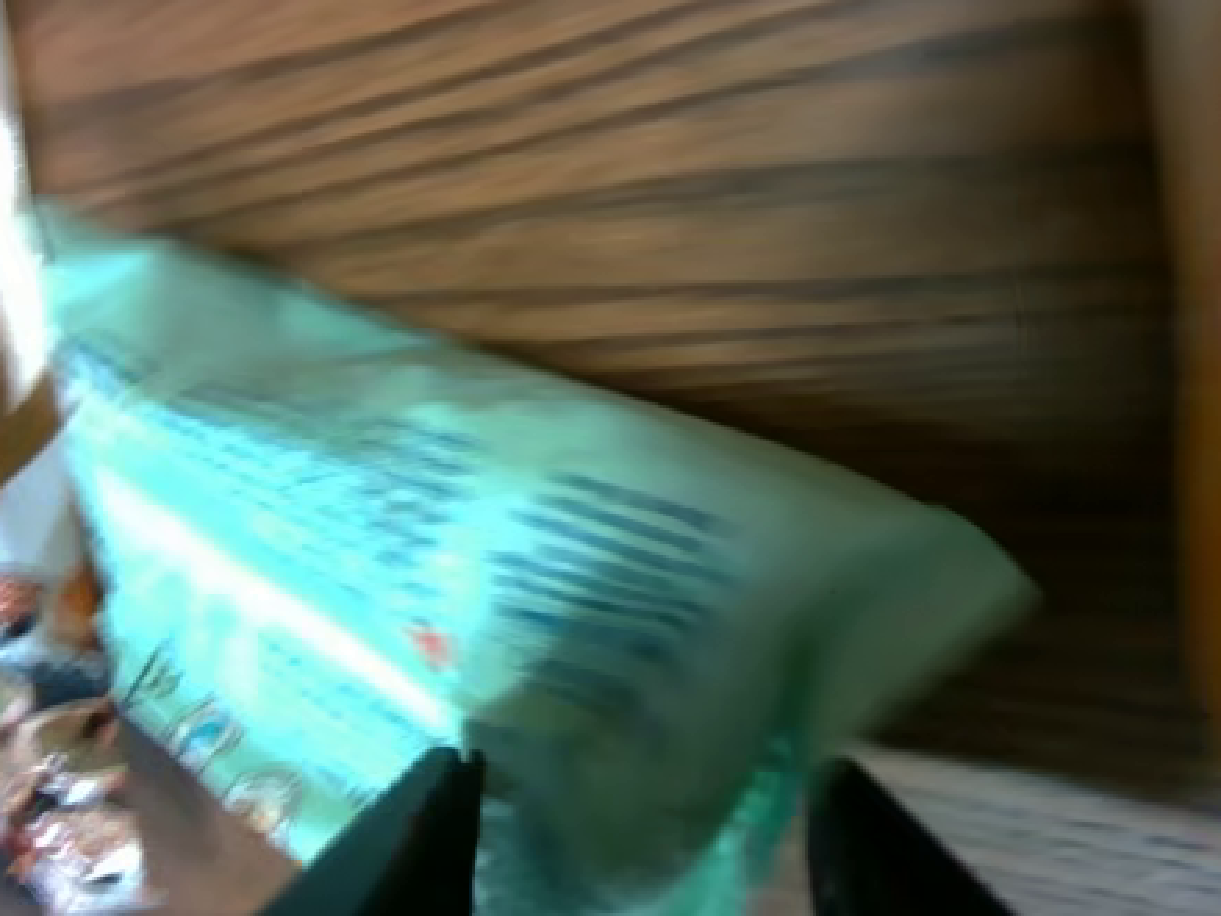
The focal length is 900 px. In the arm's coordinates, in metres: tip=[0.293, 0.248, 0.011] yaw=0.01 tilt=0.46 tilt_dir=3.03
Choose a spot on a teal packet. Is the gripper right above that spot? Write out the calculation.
Teal packet: at (445, 553)
Going straight down, the gripper lands at: (680, 752)
Offset right in the picture ≈ -0.032 m
Offset up in the picture ≈ 0.017 m
Picture right, in the arm's axes = (cos(yaw), sin(yaw)) = (cos(0.01), sin(0.01)) = (1.000, 0.010)
Picture up, in the arm's axes = (-sin(yaw), cos(yaw)) = (-0.010, 1.000)
Move = offset right * picture right + offset up * picture up = -0.032 * (1.000, 0.010) + 0.017 * (-0.010, 1.000) = (-0.032, 0.017) m
New position = tip + move = (0.293, 0.248) + (-0.032, 0.017) = (0.261, 0.265) m
Length of the move = sqrt((-0.032)^2 + 0.017^2) = 0.036 m
Lined up (within 0.02 m)? 0.036 >= 0.02, so no
